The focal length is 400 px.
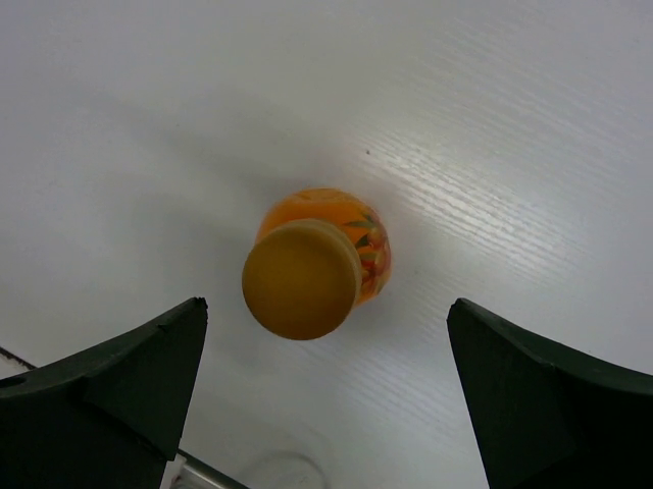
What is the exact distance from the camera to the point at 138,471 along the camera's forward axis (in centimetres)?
9.6

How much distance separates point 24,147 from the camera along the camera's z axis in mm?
259

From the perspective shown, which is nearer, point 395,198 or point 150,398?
point 150,398

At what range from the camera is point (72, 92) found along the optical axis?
0.822 ft

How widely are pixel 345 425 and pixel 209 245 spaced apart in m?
0.146

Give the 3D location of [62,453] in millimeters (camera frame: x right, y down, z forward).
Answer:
(-47, 36, 69)

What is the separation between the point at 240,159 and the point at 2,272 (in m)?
0.188

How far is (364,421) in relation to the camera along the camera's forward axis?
258 millimetres

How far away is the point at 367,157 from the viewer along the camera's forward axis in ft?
0.771

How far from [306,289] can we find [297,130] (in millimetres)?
139

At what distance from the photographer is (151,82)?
0.244 m

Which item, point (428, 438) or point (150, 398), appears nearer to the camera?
point (150, 398)

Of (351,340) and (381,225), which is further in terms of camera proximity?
(351,340)

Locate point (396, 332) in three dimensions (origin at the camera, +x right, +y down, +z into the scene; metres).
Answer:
(0.038, 0.051, 0.248)

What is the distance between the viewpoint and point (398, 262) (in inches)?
9.51

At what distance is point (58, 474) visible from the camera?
0.226ft

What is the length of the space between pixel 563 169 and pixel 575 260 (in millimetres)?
53

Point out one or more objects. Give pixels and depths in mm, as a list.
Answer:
- upright orange bottle (315, 259): 127 mm
- counter (511, 122): 223 mm
